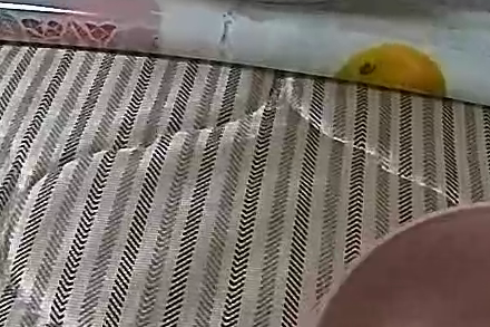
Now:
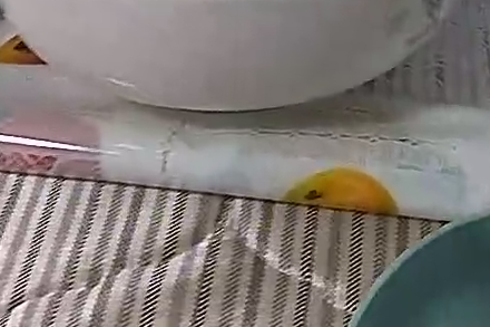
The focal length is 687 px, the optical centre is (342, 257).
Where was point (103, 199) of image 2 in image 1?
[156, 71]
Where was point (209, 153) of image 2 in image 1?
[269, 26]
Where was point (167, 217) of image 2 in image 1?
[221, 88]
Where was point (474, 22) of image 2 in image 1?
out of view
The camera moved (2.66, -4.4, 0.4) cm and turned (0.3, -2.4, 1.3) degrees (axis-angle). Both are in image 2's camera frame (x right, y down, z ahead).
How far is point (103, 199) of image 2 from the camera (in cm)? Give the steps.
Same point in image 1: (156, 71)
Lens distortion: too large to triangulate
Depth by eye ≈ 23.6 cm
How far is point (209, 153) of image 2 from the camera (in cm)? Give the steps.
Same point in image 1: (269, 26)
Lens distortion: too large to triangulate
Depth by eye ≈ 22.6 cm
